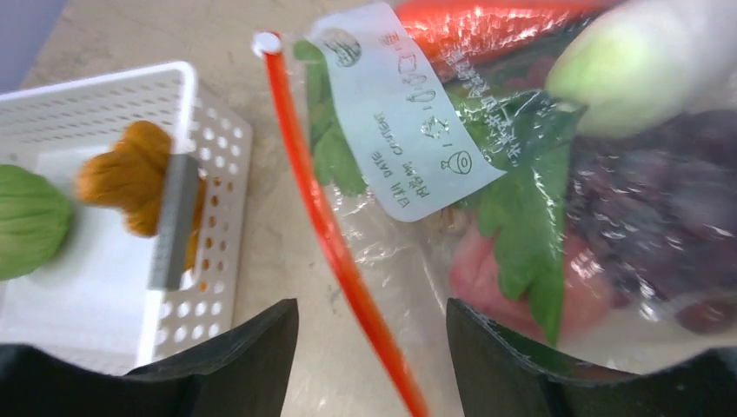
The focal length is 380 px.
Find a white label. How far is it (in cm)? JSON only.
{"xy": [423, 165], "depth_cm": 16.7}
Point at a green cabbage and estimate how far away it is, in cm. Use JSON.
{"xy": [36, 208], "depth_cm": 30.5}
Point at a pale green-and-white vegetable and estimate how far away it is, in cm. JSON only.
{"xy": [654, 54], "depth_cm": 14.5}
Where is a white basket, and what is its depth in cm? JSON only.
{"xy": [82, 308], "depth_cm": 32.8}
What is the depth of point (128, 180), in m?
0.196
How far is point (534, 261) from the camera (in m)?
0.146
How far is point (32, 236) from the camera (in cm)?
30.4
